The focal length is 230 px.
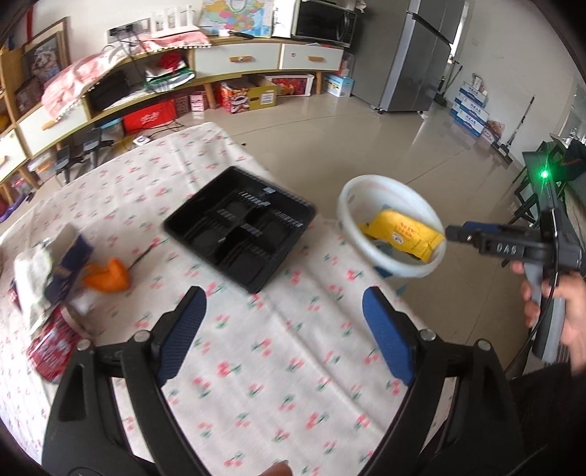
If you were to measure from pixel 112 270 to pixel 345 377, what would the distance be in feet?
0.780

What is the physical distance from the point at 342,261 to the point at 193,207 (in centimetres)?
17.0

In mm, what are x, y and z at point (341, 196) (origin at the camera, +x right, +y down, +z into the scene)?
(82, -49, 311)

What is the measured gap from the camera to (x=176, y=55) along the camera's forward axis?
2.486 ft

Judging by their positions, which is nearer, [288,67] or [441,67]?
[288,67]

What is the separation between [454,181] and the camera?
0.996 metres

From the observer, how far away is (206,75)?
0.865m

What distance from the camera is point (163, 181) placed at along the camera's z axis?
271 mm

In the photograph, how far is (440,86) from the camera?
2.270 meters

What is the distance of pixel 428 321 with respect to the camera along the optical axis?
1.726 ft

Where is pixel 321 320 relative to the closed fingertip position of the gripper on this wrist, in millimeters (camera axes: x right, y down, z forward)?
(35, 49, 64)

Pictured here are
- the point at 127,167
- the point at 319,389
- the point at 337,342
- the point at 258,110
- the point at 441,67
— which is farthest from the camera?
the point at 441,67

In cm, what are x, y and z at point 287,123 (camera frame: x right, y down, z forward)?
(2.1, -53.4, 104.3)

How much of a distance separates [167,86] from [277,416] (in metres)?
1.141

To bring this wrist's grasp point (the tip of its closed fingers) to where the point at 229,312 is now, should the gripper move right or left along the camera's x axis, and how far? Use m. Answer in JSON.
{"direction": "left", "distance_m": 0.048}

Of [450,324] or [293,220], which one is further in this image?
[450,324]

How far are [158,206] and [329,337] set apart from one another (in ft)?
0.795

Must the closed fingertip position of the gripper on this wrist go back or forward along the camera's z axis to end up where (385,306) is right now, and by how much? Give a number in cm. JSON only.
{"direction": "back", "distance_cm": 4.1}

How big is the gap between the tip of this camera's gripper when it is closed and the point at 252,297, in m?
0.080

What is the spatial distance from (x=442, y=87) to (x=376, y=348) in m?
3.868

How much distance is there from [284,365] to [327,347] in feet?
0.139

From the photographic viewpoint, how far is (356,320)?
19.9 centimetres

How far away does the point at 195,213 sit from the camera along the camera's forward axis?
0.229m

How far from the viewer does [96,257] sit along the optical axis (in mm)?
198

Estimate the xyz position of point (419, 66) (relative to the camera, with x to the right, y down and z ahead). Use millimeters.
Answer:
(981, -1180, 1074)

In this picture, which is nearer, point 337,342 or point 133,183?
point 337,342

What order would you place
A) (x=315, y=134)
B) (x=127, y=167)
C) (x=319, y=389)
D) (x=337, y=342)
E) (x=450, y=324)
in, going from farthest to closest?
(x=315, y=134), (x=450, y=324), (x=127, y=167), (x=337, y=342), (x=319, y=389)
